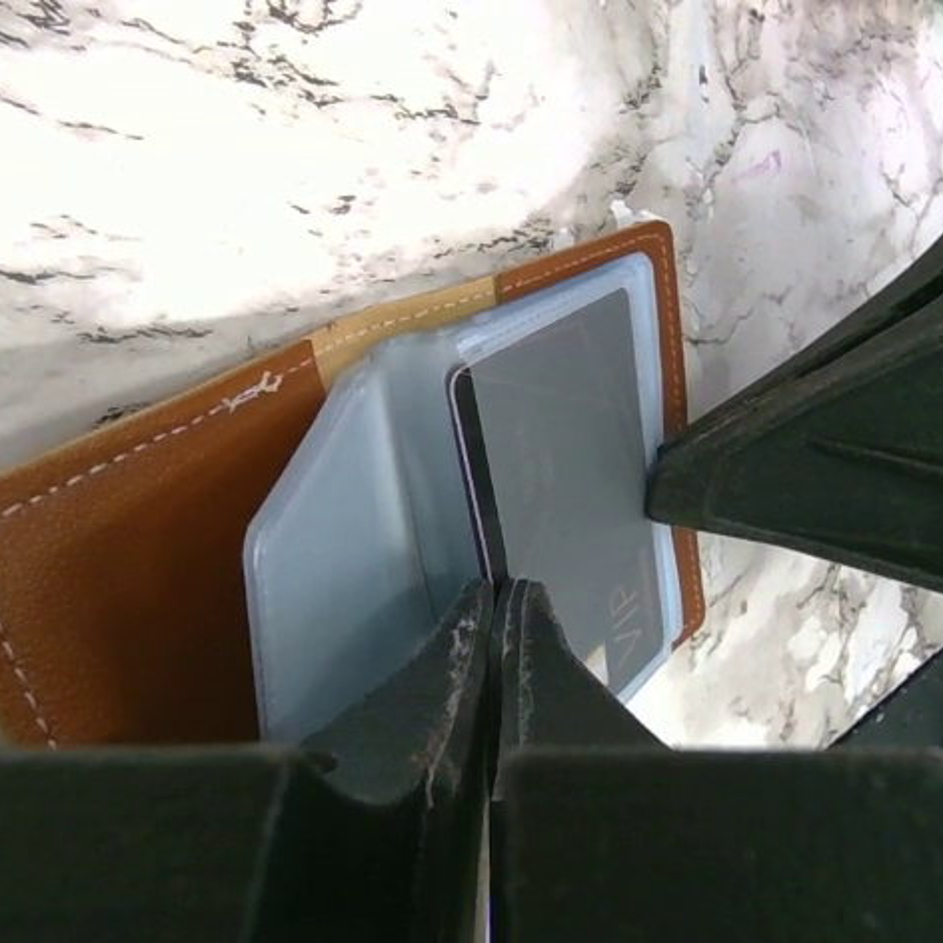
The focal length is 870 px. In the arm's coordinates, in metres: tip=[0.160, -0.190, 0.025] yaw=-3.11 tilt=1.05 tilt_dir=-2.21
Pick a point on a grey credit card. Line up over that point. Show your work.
Grey credit card: pixel (542, 398)
Spot straight below the gripper: (434, 581)
Offset right in the image: about 0.010 m
Offset up in the image: about 0.035 m
Image right, in the arm's axes = (cos(yaw), sin(yaw)) = (cos(-3.11), sin(-3.11)) = (-1.000, -0.032)
Image up, in the arm's axes = (-sin(yaw), cos(yaw)) = (0.032, -1.000)
Move = offset right * image right + offset up * image up = 0.010 * (-1.000, -0.032) + 0.035 * (0.032, -1.000) = (-0.009, -0.035) m
Goal = tip + move = (0.160, -0.190) + (-0.009, -0.035) = (0.151, -0.225) m
Length of the move = sqrt((-0.009)^2 + (-0.035)^2) = 0.036 m
Lined up before moving (within 0.02 m)? 0.036 >= 0.02, so no
